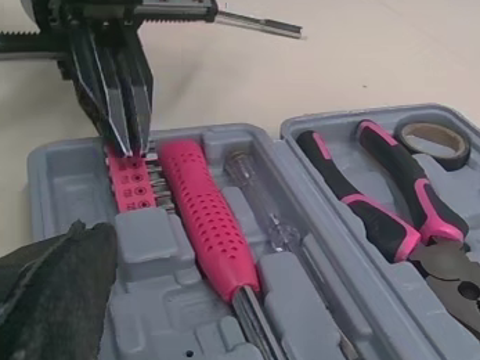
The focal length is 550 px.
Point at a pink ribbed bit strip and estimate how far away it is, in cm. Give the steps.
Location: (133, 189)
Edges: (111, 181), (148, 173)
Span in pixels = sqrt((148 - 111)**2 + (181 - 173)**2) = 38 px
Real span ~ 1.7 cm
Depth = focal length * real span / span in pixels = 550 * 1.7 / 38 = 24.6 cm
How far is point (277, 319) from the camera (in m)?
0.200
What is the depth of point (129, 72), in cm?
26.3
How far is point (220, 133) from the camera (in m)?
0.286
